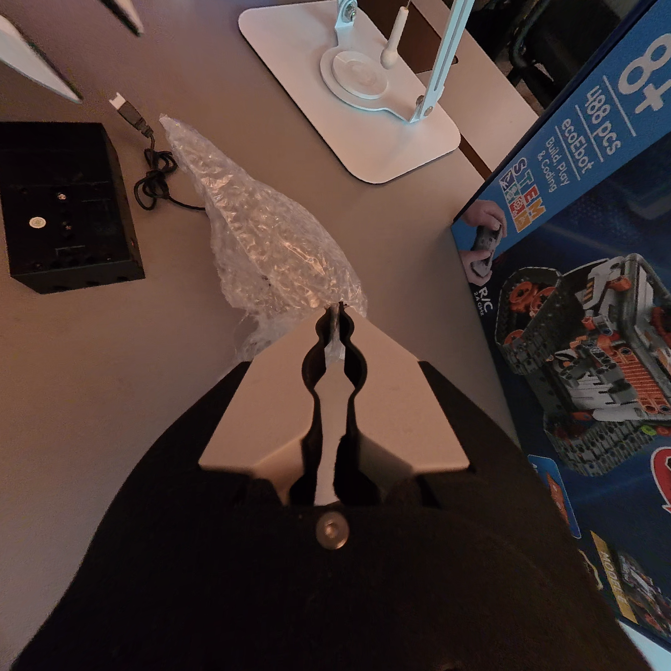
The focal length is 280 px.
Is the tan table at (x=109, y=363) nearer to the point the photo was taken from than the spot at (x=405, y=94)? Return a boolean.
True

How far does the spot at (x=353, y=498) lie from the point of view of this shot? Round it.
19 centimetres.

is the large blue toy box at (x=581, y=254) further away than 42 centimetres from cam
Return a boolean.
False

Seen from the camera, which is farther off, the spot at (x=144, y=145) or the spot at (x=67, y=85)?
The spot at (x=144, y=145).

